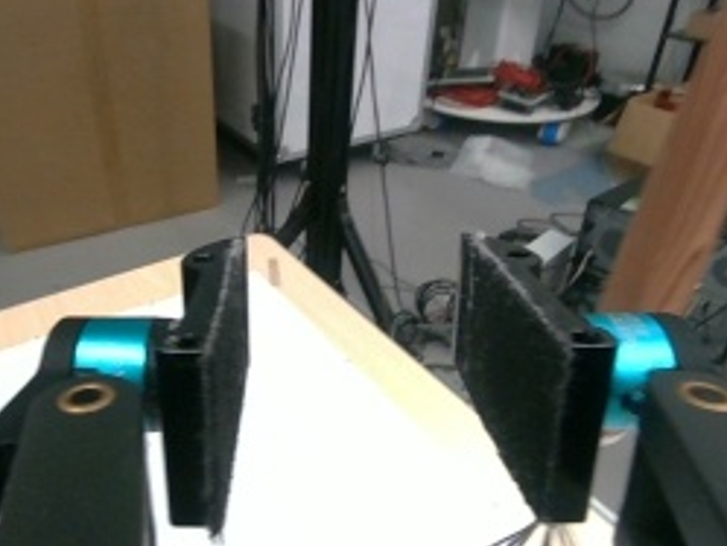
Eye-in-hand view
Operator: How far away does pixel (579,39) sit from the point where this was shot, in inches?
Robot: 130.0 inches.
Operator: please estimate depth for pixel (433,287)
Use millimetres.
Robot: 1888 millimetres.
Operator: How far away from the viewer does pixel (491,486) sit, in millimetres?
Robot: 531 millimetres.
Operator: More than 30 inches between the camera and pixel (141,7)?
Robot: Yes.
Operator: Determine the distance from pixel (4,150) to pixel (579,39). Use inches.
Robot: 108.6 inches.
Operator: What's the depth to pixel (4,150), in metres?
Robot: 1.721 metres.
